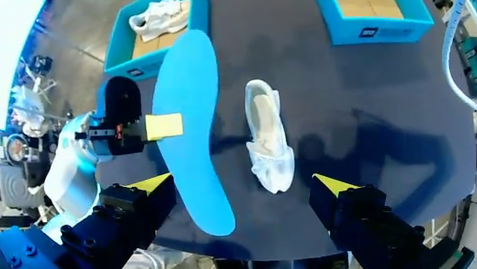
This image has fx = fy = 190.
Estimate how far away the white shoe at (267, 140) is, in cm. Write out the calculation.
Real span ≈ 27.5 cm
Edges: (255, 79), (278, 191)
Span in pixels = √((278 − 255)² + (191 − 79)²) = 114 px
Distance from the camera = focal length × real span ÷ span in pixels = 190 × 27.5 ÷ 114 = 45.8 cm
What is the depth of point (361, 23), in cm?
39.9
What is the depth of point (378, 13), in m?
0.500
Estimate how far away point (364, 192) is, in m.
0.067
